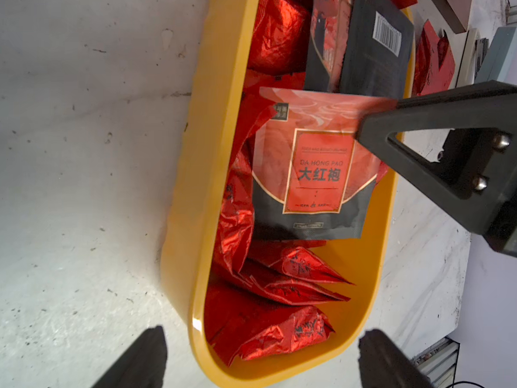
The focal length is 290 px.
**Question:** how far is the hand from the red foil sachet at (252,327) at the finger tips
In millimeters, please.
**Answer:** 63 mm.

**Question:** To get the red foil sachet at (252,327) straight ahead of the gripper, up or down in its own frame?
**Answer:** Down.

